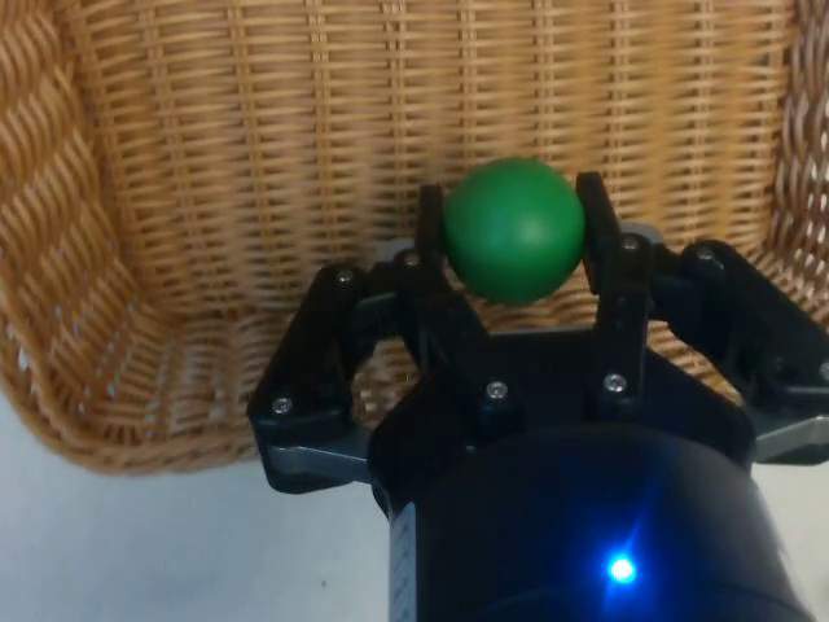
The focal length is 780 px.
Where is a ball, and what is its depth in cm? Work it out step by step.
Pixel: (514, 231)
Opposite edges: (508, 159), (522, 304)
Size in pixels = √((522 − 508)² + (304 − 159)²) = 146 px
True size ≈ 4.0 cm
Distance = focal length × true size / size in pixels = 780 × 4.0 / 146 = 21.4 cm
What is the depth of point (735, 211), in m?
0.303
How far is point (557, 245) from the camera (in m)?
0.205
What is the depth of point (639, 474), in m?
0.114
